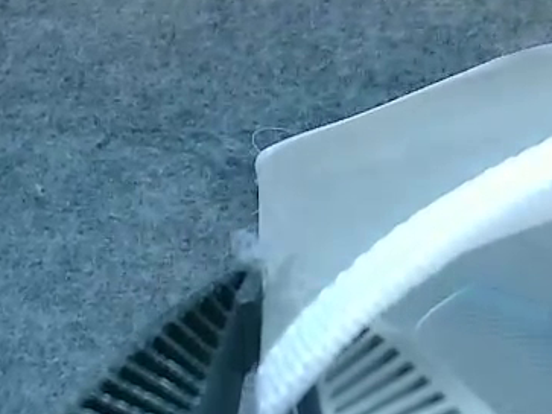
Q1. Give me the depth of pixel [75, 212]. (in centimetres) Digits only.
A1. 31.2

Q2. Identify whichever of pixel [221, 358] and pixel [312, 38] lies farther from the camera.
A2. pixel [312, 38]

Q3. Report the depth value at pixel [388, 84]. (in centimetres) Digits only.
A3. 30.1

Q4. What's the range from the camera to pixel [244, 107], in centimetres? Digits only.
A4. 31.0

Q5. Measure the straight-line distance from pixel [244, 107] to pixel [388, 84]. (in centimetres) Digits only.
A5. 6.6

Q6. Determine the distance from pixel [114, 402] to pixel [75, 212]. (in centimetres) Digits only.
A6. 22.7

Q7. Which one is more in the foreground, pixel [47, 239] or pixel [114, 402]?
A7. pixel [114, 402]

